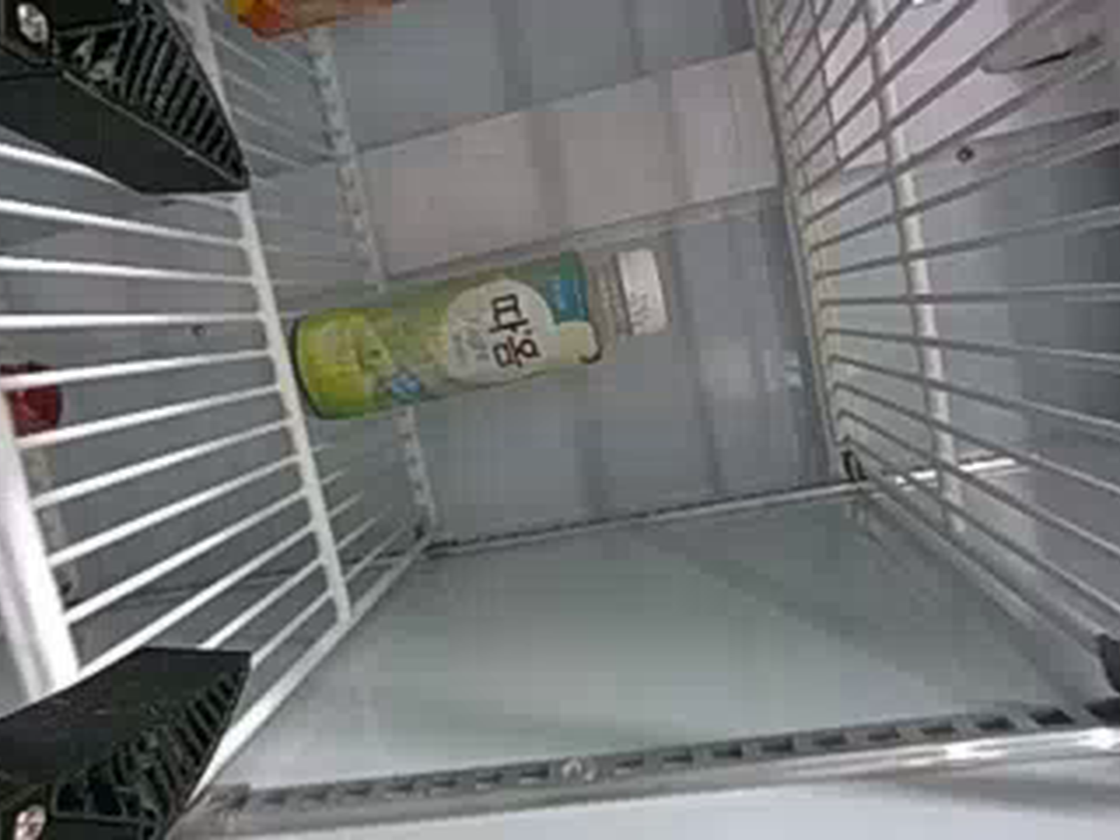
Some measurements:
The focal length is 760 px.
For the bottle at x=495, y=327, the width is 52 mm.
